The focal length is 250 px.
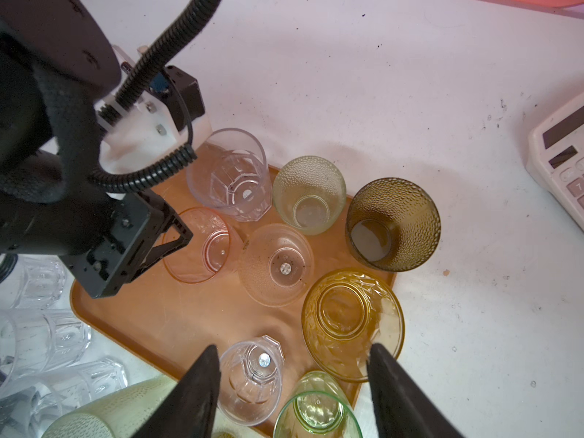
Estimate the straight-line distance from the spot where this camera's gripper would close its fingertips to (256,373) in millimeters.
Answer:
221

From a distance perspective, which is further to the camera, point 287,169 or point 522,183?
point 522,183

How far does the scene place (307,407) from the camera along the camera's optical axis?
0.268 meters

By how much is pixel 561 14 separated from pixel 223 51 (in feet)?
1.593

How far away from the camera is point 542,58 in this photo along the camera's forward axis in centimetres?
33.1

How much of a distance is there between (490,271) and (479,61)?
26.8cm

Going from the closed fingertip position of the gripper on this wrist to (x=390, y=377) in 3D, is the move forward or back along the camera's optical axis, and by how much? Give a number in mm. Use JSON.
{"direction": "back", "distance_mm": 20}

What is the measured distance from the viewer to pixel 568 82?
1.050 ft

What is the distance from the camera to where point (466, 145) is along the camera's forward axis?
31.8 cm

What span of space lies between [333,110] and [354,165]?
8.5 centimetres

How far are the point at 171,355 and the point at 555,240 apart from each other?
0.467 m

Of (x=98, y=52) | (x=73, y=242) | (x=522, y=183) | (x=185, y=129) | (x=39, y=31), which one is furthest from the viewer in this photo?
(x=522, y=183)

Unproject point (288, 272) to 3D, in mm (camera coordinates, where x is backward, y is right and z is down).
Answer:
(-301, -5, 61)

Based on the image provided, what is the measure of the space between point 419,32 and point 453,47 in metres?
0.052

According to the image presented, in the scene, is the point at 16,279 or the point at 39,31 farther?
the point at 16,279

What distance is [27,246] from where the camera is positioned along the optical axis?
0.423 feet

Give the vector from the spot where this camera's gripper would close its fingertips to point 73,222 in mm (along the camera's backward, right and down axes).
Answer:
(-47, -125, -49)

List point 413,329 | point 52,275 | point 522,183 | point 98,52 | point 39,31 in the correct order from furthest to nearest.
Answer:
point 52,275 > point 522,183 > point 413,329 > point 98,52 > point 39,31

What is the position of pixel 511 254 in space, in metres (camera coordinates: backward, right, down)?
(-0.284, 0.252, 0.038)

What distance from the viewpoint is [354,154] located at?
13.05 inches

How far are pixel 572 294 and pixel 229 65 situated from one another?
20.49 inches

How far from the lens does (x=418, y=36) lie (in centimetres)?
36.1

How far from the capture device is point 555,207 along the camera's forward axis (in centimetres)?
28.9

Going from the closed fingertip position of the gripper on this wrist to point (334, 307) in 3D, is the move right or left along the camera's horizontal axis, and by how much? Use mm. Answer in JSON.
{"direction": "right", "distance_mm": 52}

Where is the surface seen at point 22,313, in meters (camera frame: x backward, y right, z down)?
(-0.264, -0.294, 0.096)

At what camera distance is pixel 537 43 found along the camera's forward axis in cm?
33.7
